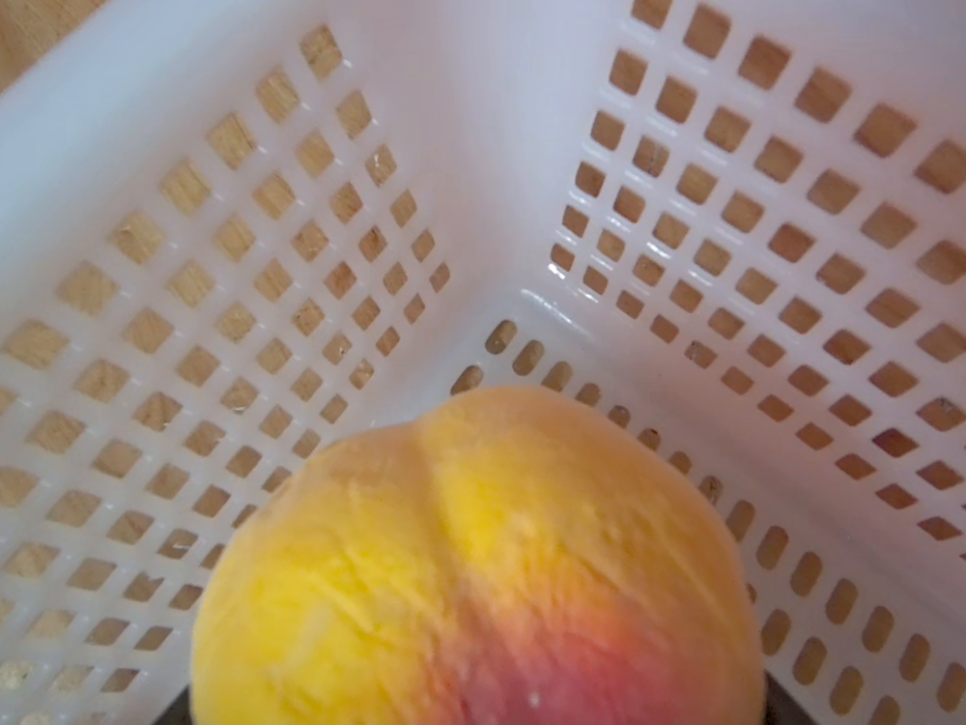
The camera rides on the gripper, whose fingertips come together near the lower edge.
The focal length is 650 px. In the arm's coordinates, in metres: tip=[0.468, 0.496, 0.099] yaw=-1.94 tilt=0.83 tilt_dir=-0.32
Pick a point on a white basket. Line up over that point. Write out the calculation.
White basket: pixel (547, 106)
Spot straight below the gripper: (484, 707)
Error right in the picture ≈ 0.011 m
Error up in the picture ≈ 0.104 m
Picture right, in the arm's axes = (cos(yaw), sin(yaw)) = (cos(-1.94), sin(-1.94)) = (-0.361, -0.933)
Picture up, in the arm's axes = (-sin(yaw), cos(yaw)) = (0.933, -0.361)
Move = error right * picture right + error up * picture up = 0.011 * (-0.361, -0.933) + 0.104 * (0.933, -0.361) = (0.093, -0.048) m
Goal = tip + move = (0.468, 0.496) + (0.093, -0.048) = (0.561, 0.448) m
Distance to move = sqrt(0.093^2 + (-0.048)^2) = 0.105 m
Lined up before moving (within 0.02 m)? 0.105 >= 0.02, so no
